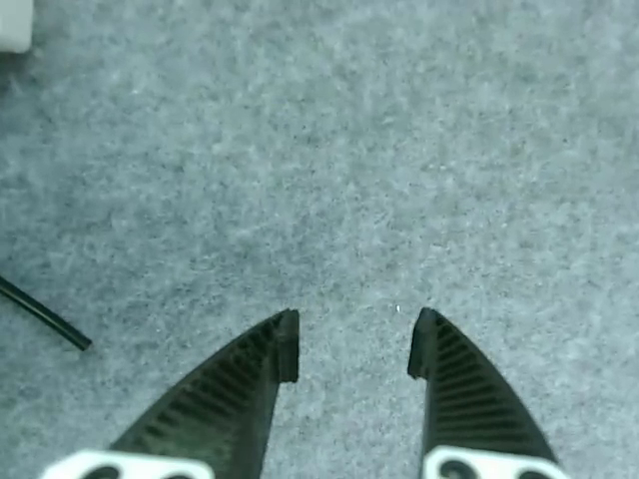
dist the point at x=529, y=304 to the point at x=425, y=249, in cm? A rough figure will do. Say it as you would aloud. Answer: Four centimetres
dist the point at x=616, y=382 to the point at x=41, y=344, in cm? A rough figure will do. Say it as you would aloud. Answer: Twenty-one centimetres
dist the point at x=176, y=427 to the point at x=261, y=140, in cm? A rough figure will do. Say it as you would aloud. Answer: Ten centimetres
